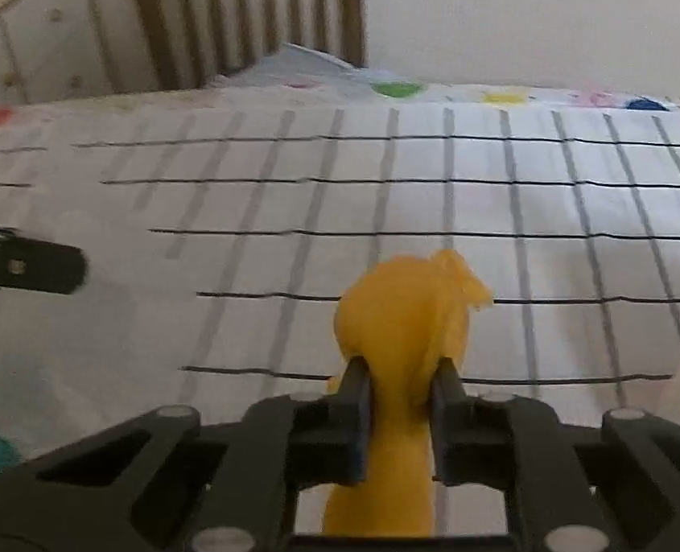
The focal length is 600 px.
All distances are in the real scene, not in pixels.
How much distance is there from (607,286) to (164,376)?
0.733 ft

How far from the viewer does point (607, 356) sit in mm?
255

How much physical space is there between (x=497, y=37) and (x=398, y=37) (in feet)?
0.64

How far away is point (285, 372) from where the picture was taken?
10.70 inches

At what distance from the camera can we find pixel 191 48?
1082mm

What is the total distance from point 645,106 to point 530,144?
0.381 feet

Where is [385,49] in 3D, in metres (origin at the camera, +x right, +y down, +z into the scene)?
(0.084, -0.443, 1.116)

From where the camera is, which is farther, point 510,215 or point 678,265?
point 510,215

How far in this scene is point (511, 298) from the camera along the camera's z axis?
11.29 inches

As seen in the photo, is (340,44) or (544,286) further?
(340,44)

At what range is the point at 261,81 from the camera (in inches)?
35.38

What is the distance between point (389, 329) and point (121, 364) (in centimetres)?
18.8

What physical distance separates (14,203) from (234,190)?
6.97 inches

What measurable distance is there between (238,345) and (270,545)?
231 mm

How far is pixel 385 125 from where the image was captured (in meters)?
0.41

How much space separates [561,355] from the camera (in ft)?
0.85

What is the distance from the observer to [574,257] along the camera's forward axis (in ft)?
0.99

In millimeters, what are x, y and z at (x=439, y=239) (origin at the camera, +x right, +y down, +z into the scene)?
(54, -20, 323)

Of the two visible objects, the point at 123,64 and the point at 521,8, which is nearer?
the point at 521,8

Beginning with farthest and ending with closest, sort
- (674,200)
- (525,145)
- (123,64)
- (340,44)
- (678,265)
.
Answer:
(123,64), (340,44), (525,145), (674,200), (678,265)

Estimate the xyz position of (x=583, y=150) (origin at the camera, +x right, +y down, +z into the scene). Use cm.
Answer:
(16.0, -8.2, 36.7)

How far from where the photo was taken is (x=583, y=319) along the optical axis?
0.27 metres

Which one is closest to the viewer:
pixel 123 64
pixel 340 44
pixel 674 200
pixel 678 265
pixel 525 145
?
pixel 678 265
